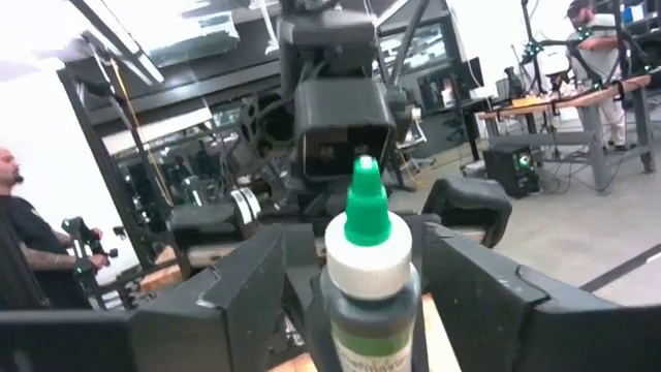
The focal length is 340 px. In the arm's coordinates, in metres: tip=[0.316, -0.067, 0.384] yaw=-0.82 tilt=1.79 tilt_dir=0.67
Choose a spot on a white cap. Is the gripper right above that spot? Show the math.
White cap: at (368, 269)
Going straight down, the gripper lands at: (395, 337)
Offset right in the image ≈ 0.000 m
Offset up in the image ≈ -0.016 m (measured in the arm's xy plane; from this camera angle, the point appears above the landing spot)
Image right, in the arm's axes = (cos(yaw), sin(yaw)) = (cos(-0.82), sin(-0.82)) = (0.682, -0.731)
Image up, in the arm's axes = (-sin(yaw), cos(yaw)) = (0.731, 0.682)
Move = offset right × image right + offset up × image up = 0.000 × (0.682, -0.731) + (-0.016) × (0.731, 0.682) = (-0.012, -0.011) m
Goal = tip + move = (0.316, -0.067) + (-0.012, -0.011) = (0.304, -0.078) m
Distance to move = √((-0.012)² + (-0.011)²) = 0.016 m
Lined up (within 0.02 m)? 0.016 < 0.02, so yes
